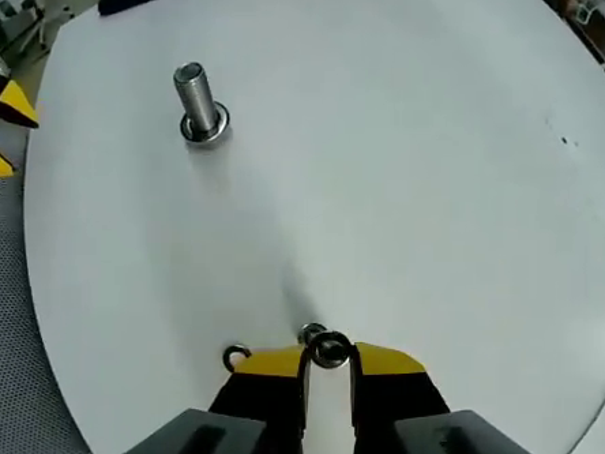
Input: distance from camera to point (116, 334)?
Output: I'd say 160 millimeters.
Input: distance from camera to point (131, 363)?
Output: I'd say 156 millimeters.
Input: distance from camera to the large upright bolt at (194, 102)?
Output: I'd say 157 millimeters.
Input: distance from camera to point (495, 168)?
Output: I'd say 214 millimeters.
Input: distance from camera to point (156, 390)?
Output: I'd say 152 millimeters.
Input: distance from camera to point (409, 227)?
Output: I'd say 194 millimeters.
